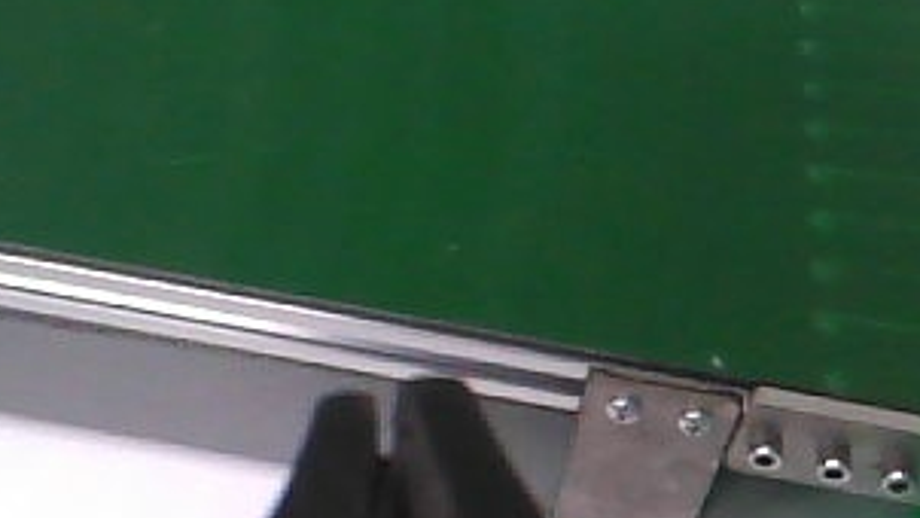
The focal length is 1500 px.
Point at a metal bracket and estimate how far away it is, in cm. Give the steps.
Position in the image: (650, 434)
Edges: (573, 442), (715, 476)
Size in pixels = sqrt((715 - 573)**2 + (476 - 442)**2) = 146 px
Real size ~ 3.3 cm
Depth = focal length * real size / size in pixels = 1500 * 3.3 / 146 = 33.9 cm
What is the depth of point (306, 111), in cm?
36.8
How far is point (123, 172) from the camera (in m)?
0.351
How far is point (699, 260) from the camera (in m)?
0.345
